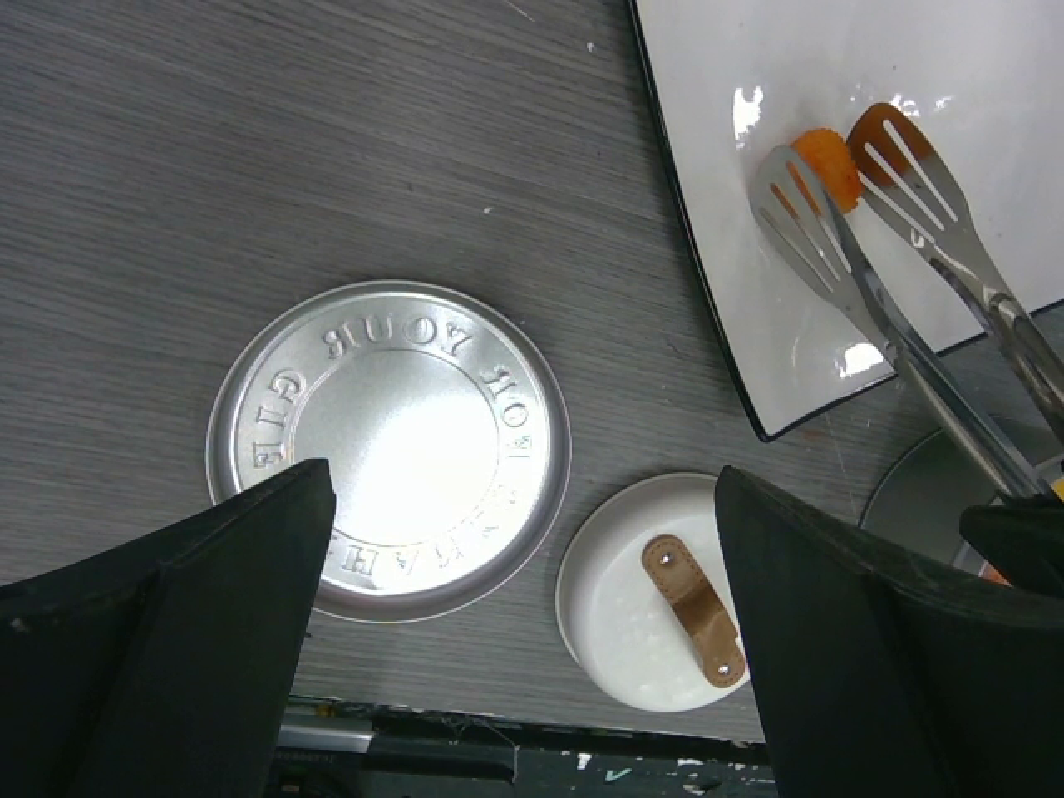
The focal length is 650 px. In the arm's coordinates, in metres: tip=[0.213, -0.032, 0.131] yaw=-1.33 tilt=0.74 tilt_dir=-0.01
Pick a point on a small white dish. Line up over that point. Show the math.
Small white dish: at (622, 632)
Going straight down, the gripper lands at: (460, 394)
Error right in the image ≈ 0.065 m
Error up in the image ≈ -0.099 m
Image right, in the arm's axes = (cos(yaw), sin(yaw)) = (cos(-1.33), sin(-1.33)) = (0.238, -0.971)
Image up, in the arm's axes = (-sin(yaw), cos(yaw)) = (0.971, 0.238)
Move = error right × image right + error up × image up = 0.065 × (0.238, -0.971) + (-0.099) × (0.971, 0.238) = (-0.081, -0.087) m
New position = tip + move = (0.213, -0.032) + (-0.081, -0.087) = (0.132, -0.119) m
Distance to move = √((-0.081)² + (-0.087)²) = 0.119 m
Lined up already (within 0.02 m)? 0.119 ≥ 0.02, so no
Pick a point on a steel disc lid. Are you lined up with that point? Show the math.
Steel disc lid: at (429, 403)
Going straight down, the gripper lands at: (460, 394)
Error right in the image ≈ -0.012 m
Error up in the image ≈ -0.003 m
Image right, in the arm's axes = (cos(yaw), sin(yaw)) = (cos(-1.33), sin(-1.33)) = (0.238, -0.971)
Image up, in the arm's axes = (-sin(yaw), cos(yaw)) = (0.971, 0.238)
Move = error right × image right + error up × image up = -0.012 × (0.238, -0.971) + (-0.003) × (0.971, 0.238) = (-0.006, 0.011) m
New position = tip + move = (0.213, -0.032) + (-0.006, 0.011) = (0.207, -0.021) m
Distance to move = √((-0.006)² + 0.011²) = 0.013 m
Lined up (within 0.02 m)? 0.013 < 0.02, so yes
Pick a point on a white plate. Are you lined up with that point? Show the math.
White plate: at (752, 73)
Going straight down, the gripper lands at: (460, 394)
Error right in the image ≈ 0.110 m
Error up in the image ≈ 0.125 m
Image right, in the arm's axes = (cos(yaw), sin(yaw)) = (cos(-1.33), sin(-1.33)) = (0.238, -0.971)
Image up, in the arm's axes = (-sin(yaw), cos(yaw)) = (0.971, 0.238)
Move = error right × image right + error up × image up = 0.110 × (0.238, -0.971) + 0.125 × (0.971, 0.238) = (0.148, -0.077) m
New position = tip + move = (0.213, -0.032) + (0.148, -0.077) = (0.361, -0.109) m
Distance to move = √(0.148² + (-0.077)²) = 0.167 m
Lined up (within 0.02 m)? 0.167 ≥ 0.02, so no
